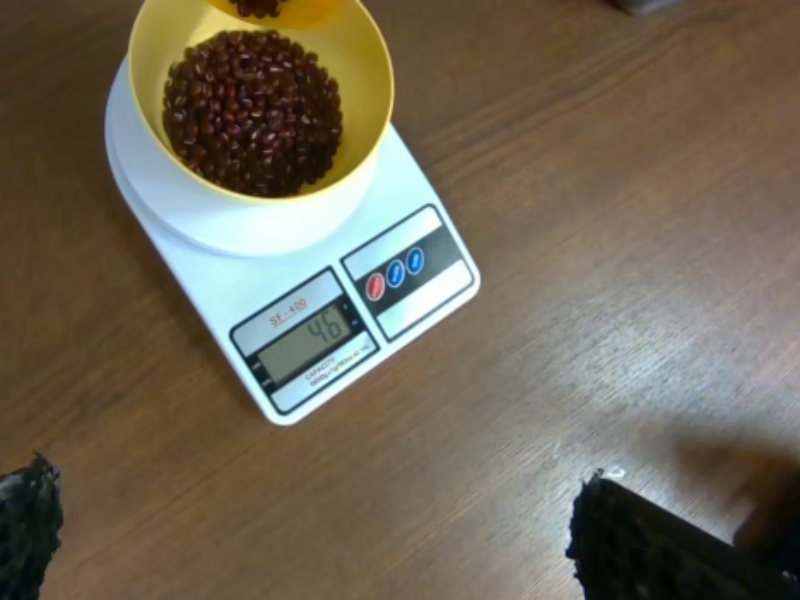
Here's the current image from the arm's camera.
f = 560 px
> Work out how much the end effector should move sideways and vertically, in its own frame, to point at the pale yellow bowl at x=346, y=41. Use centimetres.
1.0 centimetres right, then 7.0 centimetres up
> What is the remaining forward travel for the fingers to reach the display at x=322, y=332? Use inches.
7.9 inches
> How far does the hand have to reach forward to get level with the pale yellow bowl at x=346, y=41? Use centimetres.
24.0 centimetres
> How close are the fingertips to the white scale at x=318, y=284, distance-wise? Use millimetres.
218 millimetres
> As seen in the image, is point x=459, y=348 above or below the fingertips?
above
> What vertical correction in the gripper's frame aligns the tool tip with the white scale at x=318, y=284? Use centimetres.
5.1 centimetres down
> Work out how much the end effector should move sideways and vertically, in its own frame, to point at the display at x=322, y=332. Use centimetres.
0.2 centimetres left, then 7.5 centimetres down
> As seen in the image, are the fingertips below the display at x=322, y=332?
yes
